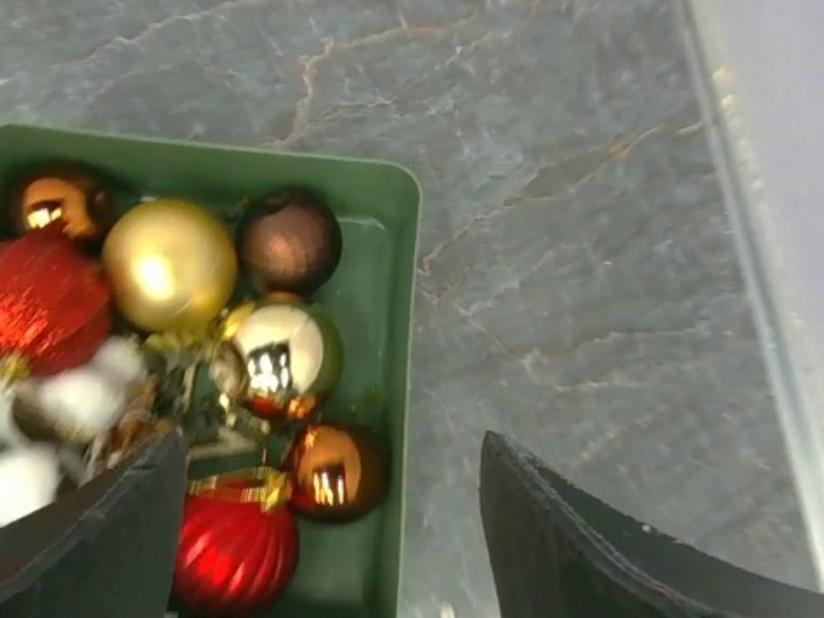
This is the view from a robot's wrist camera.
Along the image's horizontal axis, which side of the glittery red bauble at (35, 299) do the jaws fall on?
A: left B: right
B

Across the image, toward the glittery red bauble at (35, 299), which way does the glossy gold bauble at (169, 264) need to go? Left or right?
A: left B: right
A

